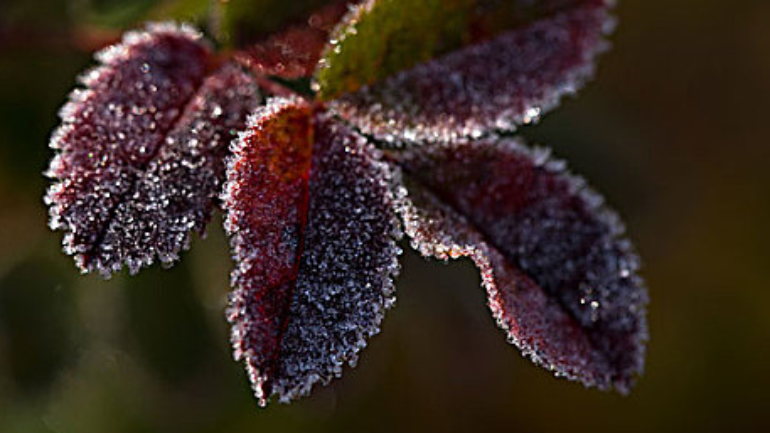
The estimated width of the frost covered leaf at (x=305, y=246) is 0.013 m.
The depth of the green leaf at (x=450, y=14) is 0.144 m.
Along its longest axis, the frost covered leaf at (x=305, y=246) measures 0.024 m.
